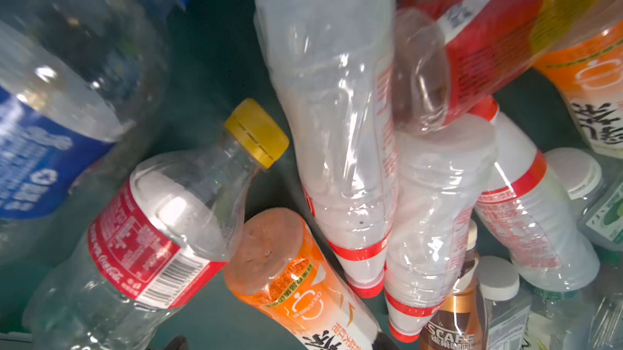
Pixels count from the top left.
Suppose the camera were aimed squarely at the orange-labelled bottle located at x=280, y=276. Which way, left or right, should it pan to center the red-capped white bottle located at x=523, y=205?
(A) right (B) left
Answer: (A) right
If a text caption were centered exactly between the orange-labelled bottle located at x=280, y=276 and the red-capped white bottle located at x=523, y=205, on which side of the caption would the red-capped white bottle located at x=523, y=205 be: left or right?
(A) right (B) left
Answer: (A) right
